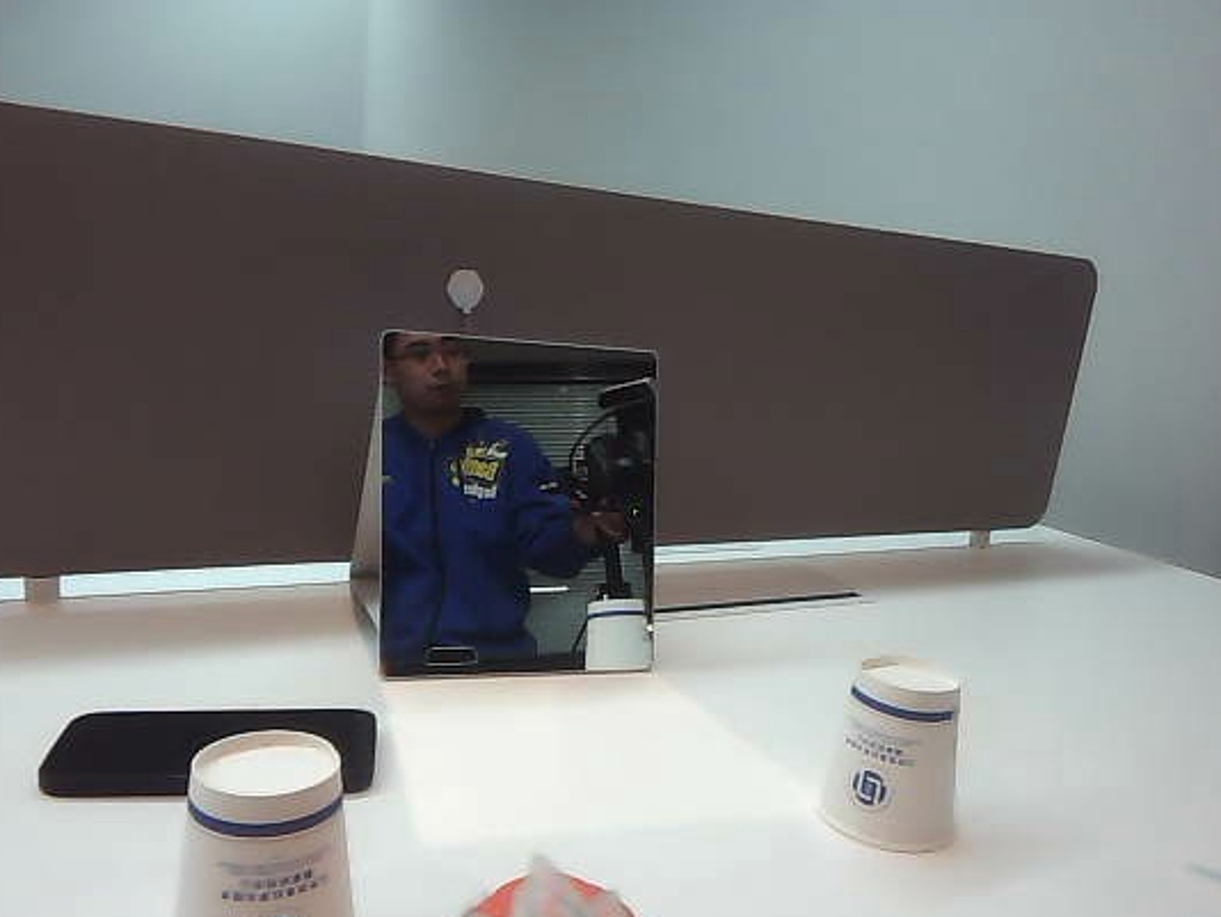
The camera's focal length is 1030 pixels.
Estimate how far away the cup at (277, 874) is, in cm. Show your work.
Physical span ~ 5.9 cm
Edge pixels: (181, 874), (348, 874)
Apparent span = 348 - 181 = 167 px
Depth = focal length * physical span / apparent span = 1030 * 5.9 / 167 = 36.4 cm
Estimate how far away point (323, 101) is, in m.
4.229
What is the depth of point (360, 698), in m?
0.660
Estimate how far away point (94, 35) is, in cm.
375.2
